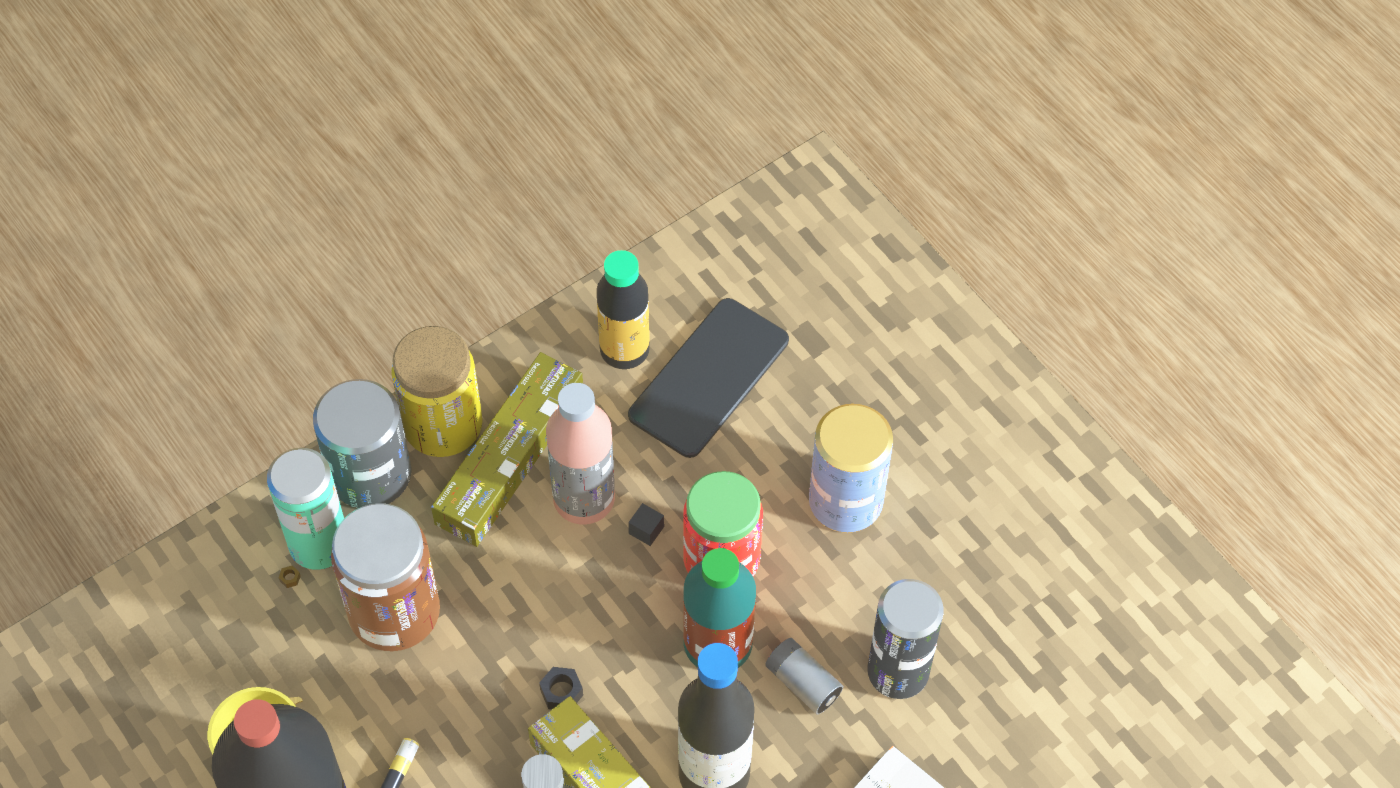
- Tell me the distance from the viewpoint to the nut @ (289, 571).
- ~2.07 m
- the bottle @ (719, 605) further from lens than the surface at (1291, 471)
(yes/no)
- no
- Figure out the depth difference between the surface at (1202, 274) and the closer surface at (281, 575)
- ~1.26 m
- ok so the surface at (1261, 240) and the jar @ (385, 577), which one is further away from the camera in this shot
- the surface at (1261, 240)
